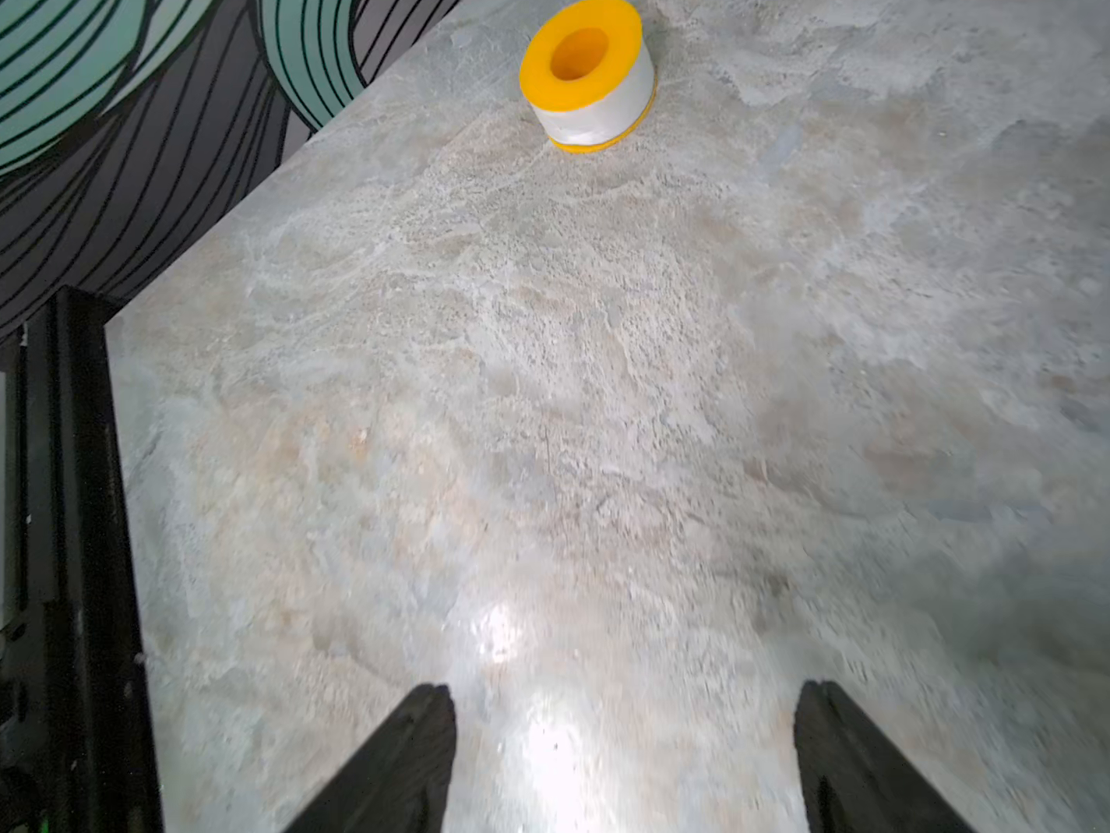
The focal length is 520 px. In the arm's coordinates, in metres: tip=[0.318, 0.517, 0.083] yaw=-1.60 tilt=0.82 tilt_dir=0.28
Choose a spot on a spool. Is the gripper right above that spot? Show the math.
Spool: pixel (585, 65)
Spot straight below the gripper: (698, 660)
Error right in the image ≈ -0.039 m
Error up in the image ≈ 0.231 m
Image right, in the arm's axes = (cos(yaw), sin(yaw)) = (cos(-1.60), sin(-1.60)) = (-0.029, -1.000)
Image up, in the arm's axes = (-sin(yaw), cos(yaw)) = (1.000, -0.029)
Move = error right × image right + error up × image up = -0.039 × (-0.029, -1.000) + 0.231 × (1.000, -0.029) = (0.232, 0.032) m
New position = tip + move = (0.318, 0.517) + (0.232, 0.032) = (0.550, 0.549) m
Length of the move = √(0.232² + 0.032²) = 0.234 m
Lined up (within 0.02 m)? 0.234 ≥ 0.02, so no
